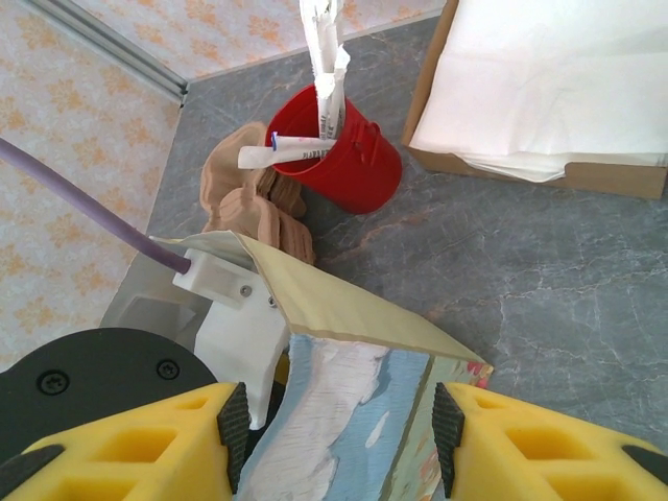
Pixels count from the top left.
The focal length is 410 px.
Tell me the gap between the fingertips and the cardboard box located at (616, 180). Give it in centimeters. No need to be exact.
31cm
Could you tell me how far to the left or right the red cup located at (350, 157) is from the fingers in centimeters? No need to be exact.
right 1cm
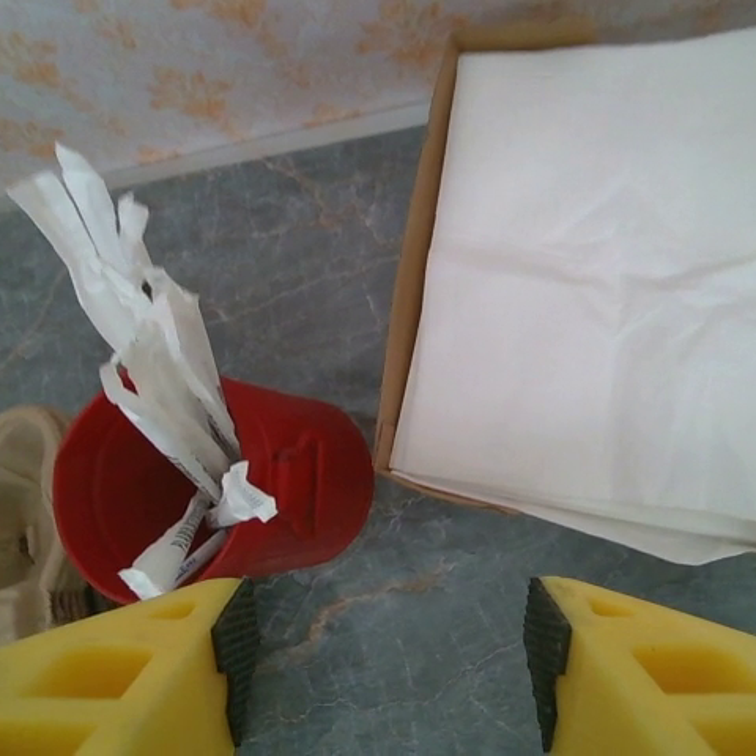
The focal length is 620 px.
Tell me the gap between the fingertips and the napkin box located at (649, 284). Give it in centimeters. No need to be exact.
20cm
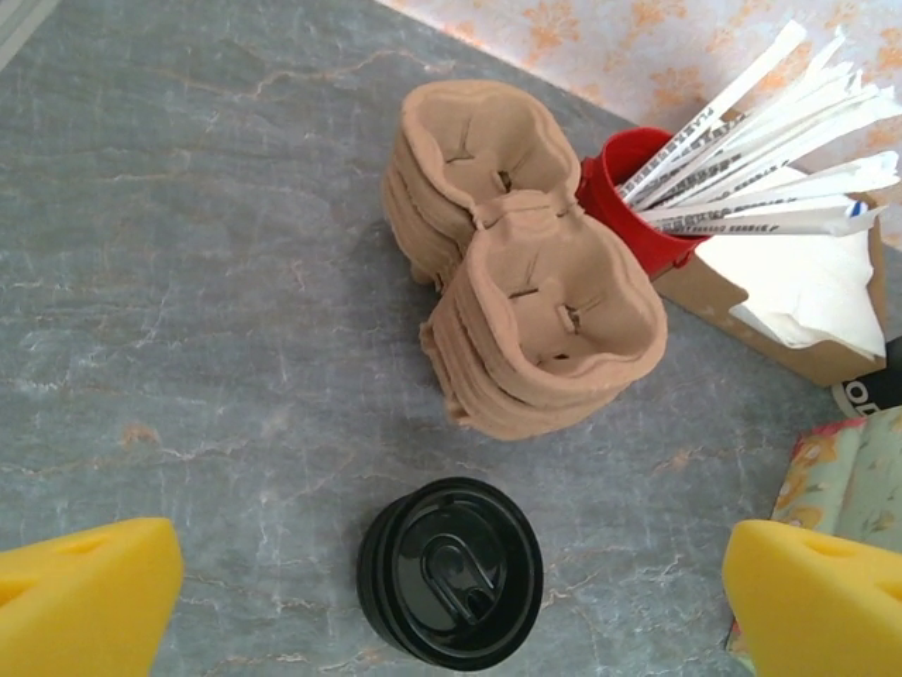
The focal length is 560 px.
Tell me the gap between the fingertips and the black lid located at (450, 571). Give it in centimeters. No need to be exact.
23cm
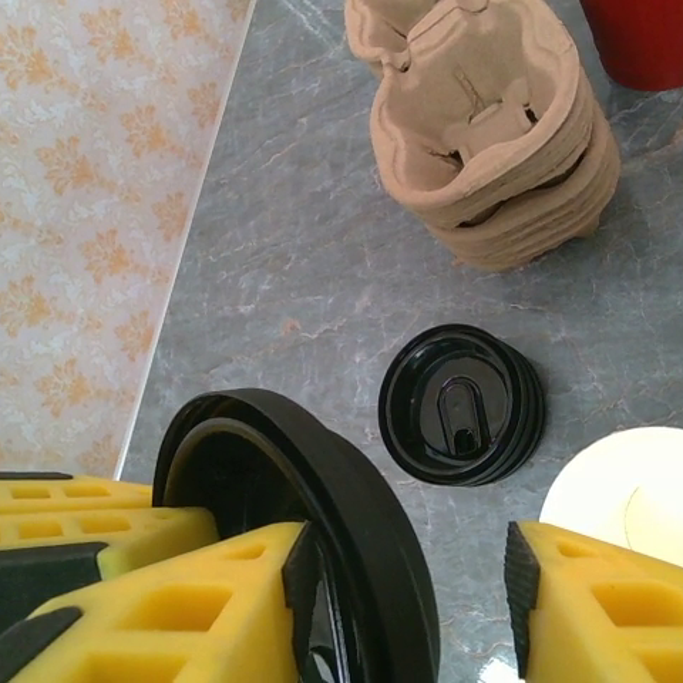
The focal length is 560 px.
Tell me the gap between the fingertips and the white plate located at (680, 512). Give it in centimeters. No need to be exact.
24cm
